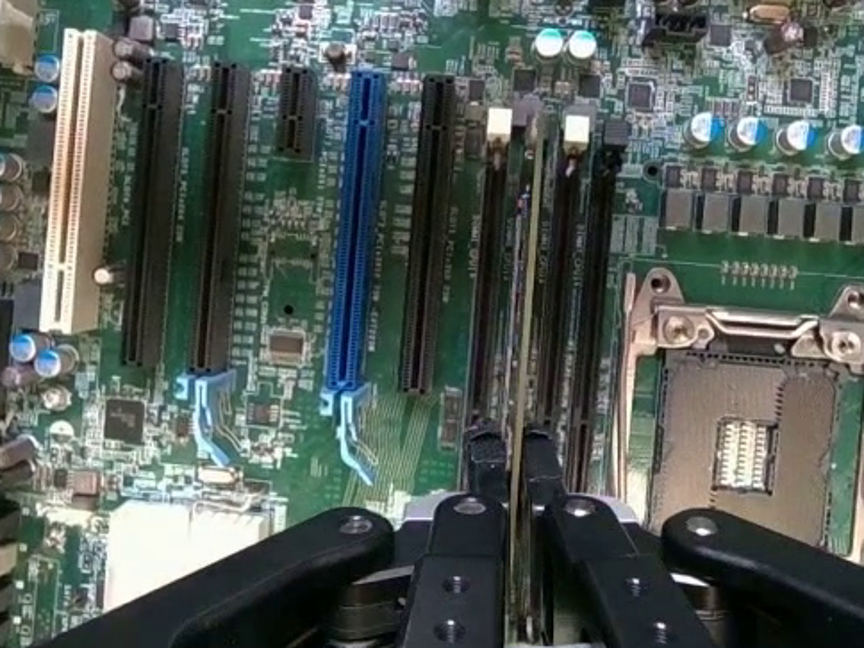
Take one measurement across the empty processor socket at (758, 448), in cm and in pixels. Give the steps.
Real size ≈ 4.7 cm
Edges: (662, 440), (827, 455)
Size in pixels = √((827 − 662)² + (455 − 440)²) = 166 px
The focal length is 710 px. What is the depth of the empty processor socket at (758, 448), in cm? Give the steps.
Distance from the camera = focal length × real size ÷ size in pixels = 710 × 4.7 ÷ 166 = 20.1 cm
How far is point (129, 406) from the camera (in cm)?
20.8
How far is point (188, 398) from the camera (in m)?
0.208
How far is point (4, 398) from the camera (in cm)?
20.8
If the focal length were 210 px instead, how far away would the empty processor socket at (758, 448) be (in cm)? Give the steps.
Distance from the camera = focal length × real size ÷ size in pixels = 210 × 4.7 ÷ 166 = 5.9 cm
